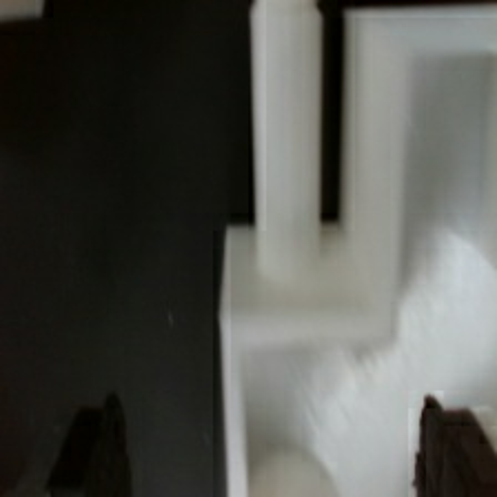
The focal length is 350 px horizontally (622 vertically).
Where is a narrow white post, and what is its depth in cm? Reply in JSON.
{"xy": [287, 34], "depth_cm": 7.3}
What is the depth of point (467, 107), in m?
0.09
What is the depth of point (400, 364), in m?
0.10
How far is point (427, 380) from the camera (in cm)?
10.4
